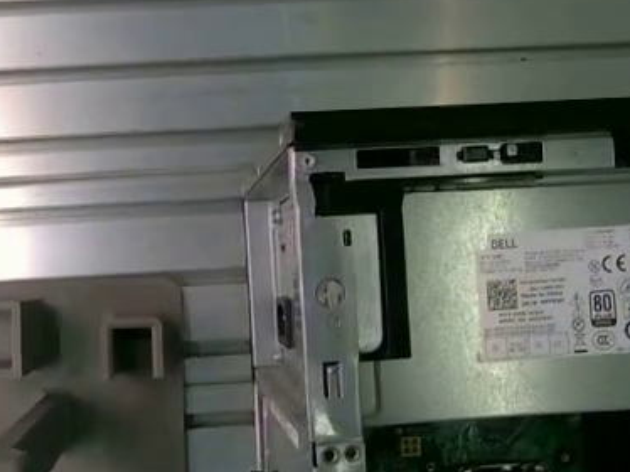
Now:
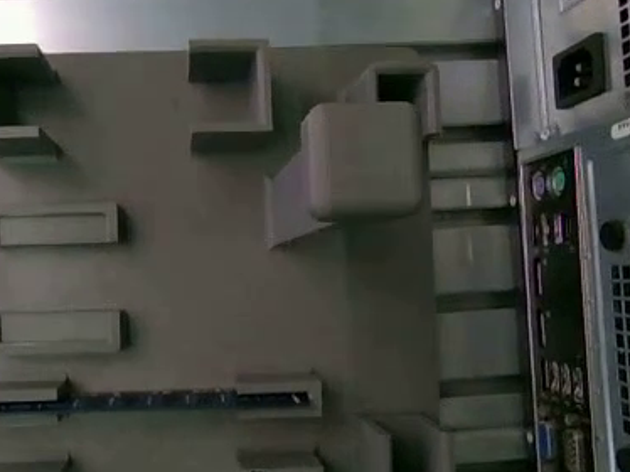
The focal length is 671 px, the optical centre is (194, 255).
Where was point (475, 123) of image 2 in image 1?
[229, 336]
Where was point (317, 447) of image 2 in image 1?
out of view
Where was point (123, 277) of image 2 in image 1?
out of view
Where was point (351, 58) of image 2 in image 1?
[117, 288]
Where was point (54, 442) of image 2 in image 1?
out of view
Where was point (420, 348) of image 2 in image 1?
out of view
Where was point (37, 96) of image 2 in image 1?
out of view
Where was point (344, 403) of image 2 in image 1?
out of view
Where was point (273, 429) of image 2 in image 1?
out of view
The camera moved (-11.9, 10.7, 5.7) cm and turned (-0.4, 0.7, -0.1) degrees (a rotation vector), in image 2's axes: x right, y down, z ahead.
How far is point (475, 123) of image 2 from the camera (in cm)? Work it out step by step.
In image 1: (229, 336)
Lens distortion: small
Corrected for the turn = (229, 336) rotated by (0.4, -0.7, 0.1) degrees = (221, 331)
Shift in x = 221 − 475 = -254 px
Pixels from centre = 221 − 194 = 27 px
Depth = (focal length × move right − pixels from centre × move ahead) / shift = (671 × (-11.9) − 27 × 5.7) / (-254) = (-7984.9 − 153.9) / (-254) = -8138.8 / (-254) = 32.0 cm
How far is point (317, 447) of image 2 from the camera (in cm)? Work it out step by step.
In image 1: out of view, so can't triangulate
Depth by eye ≈ 30.2 cm
